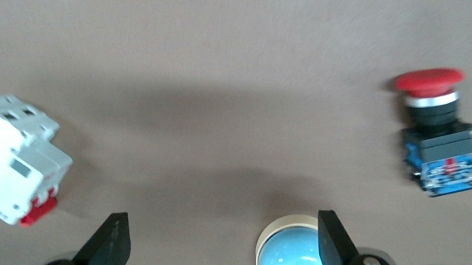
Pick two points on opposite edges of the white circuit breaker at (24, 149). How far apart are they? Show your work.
Real span: about 8.7 cm
Opposite edges: (24, 102), (24, 226)
Span in the image = 226 - 102 = 124 px
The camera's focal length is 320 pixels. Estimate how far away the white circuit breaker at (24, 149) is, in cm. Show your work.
Depth = focal length * real span / span in the image = 320 * 8.7 / 124 = 22.5 cm
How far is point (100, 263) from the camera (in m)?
0.12
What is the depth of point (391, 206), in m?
0.23
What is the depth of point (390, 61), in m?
0.22
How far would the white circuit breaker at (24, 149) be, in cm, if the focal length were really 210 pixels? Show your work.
Depth = focal length * real span / span in the image = 210 * 8.7 / 124 = 14.7 cm
